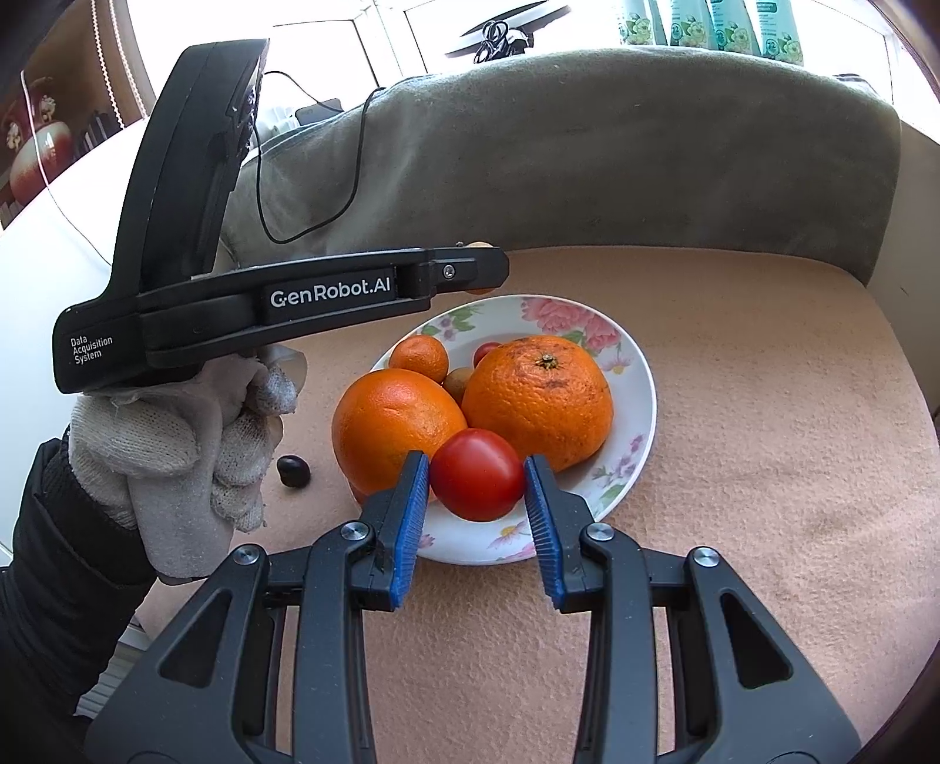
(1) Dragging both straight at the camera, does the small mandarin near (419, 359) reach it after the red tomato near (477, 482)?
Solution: yes
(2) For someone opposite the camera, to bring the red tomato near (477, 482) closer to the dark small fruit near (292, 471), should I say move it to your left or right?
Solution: right
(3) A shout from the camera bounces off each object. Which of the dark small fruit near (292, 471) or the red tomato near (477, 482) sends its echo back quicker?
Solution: the red tomato
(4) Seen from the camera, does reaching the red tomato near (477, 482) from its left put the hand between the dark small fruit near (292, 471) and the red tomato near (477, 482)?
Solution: yes
